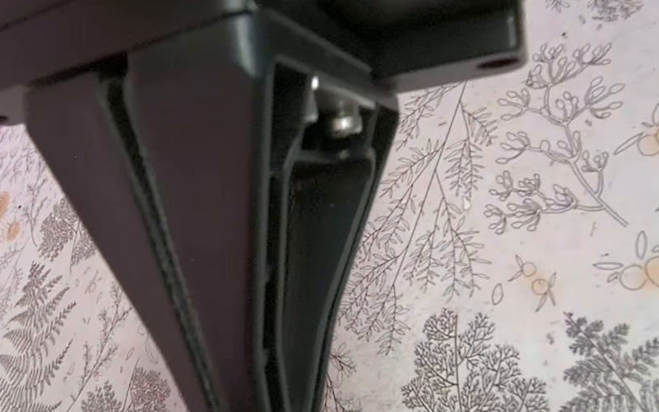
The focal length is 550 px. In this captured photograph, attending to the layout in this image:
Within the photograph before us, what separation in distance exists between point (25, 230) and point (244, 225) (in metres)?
0.496

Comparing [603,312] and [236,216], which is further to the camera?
[603,312]

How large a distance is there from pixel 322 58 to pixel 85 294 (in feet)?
1.254

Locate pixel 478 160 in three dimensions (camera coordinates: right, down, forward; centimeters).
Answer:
(7.3, -2.1, 29.5)

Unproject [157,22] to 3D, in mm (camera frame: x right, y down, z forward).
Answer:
(-24, -23, 71)

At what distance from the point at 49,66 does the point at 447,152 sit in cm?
24.9

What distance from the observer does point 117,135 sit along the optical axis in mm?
78

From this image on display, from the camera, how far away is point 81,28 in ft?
0.252

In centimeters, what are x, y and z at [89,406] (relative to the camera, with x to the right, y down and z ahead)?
(-16.6, 12.9, 35.2)

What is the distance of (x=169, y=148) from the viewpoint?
0.247 ft

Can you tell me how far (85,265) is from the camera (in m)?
0.419

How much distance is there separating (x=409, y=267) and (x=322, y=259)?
179 millimetres

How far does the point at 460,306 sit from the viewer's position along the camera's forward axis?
0.267 m

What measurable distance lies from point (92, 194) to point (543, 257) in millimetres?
221

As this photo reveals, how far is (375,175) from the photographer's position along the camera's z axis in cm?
12.1

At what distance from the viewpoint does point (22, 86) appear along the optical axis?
0.272 ft

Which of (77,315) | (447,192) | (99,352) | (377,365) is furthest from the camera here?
(77,315)

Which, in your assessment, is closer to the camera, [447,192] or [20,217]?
[447,192]

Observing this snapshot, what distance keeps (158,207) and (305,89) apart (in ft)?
0.092

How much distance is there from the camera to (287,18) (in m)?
0.075

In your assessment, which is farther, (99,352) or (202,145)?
(99,352)

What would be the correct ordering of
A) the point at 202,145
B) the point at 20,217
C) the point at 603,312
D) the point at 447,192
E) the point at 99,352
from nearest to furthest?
the point at 202,145
the point at 603,312
the point at 447,192
the point at 99,352
the point at 20,217

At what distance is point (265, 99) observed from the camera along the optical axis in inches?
2.76
